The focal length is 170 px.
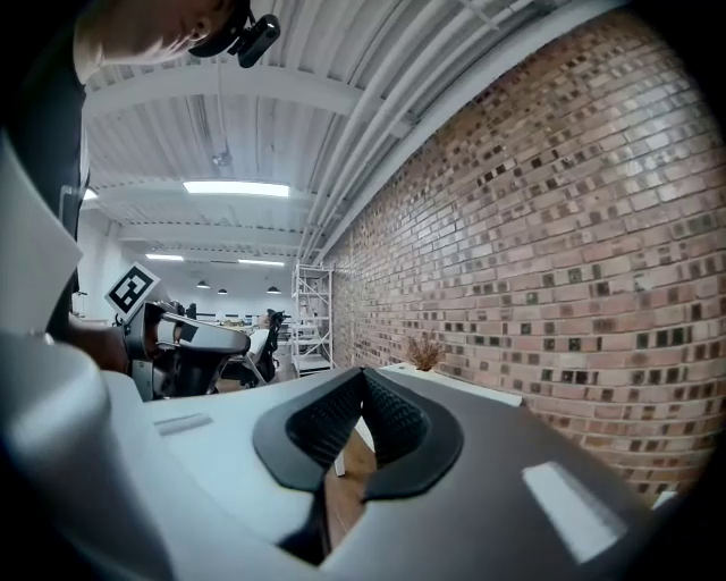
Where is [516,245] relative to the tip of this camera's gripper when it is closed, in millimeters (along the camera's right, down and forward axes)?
(647, -222, 464)

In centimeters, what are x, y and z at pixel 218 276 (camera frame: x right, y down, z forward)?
(-400.3, -25.9, 385.2)

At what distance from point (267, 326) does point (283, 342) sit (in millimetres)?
2189

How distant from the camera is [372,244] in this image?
5.630ft

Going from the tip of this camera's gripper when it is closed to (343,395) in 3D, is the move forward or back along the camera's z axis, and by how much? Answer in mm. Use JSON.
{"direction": "back", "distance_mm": 20}

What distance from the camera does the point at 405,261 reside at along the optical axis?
1.25m

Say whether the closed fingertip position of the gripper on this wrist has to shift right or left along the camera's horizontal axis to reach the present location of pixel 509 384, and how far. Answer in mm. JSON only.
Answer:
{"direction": "right", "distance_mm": 629}

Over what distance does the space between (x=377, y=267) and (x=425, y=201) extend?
745 millimetres

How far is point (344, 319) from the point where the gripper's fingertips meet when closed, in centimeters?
229.0

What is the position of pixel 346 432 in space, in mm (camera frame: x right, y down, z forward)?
(-11, 91, 86)

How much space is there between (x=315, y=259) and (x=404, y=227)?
349.6cm

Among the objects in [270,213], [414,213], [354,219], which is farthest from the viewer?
[270,213]

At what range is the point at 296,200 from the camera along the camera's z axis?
246.7cm

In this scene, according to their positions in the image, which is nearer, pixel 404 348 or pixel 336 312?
pixel 404 348

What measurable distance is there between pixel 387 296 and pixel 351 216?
1429 mm

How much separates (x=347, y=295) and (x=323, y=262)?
1.71m

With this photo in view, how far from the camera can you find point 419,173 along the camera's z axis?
1.11 m

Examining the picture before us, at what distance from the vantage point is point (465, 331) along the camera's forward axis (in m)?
0.78

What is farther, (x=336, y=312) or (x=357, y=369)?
(x=336, y=312)

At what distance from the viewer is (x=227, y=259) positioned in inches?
158.47

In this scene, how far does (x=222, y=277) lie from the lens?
388.5cm

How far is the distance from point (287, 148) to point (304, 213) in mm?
1532

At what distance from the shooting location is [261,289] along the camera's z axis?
411.6cm

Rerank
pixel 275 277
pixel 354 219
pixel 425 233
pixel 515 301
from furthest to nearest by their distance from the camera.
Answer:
pixel 275 277 → pixel 354 219 → pixel 425 233 → pixel 515 301

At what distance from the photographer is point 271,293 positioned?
13.743 feet

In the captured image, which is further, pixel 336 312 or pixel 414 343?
pixel 336 312

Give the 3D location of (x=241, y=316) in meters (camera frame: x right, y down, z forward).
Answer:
(-2.884, 0.708, 3.466)
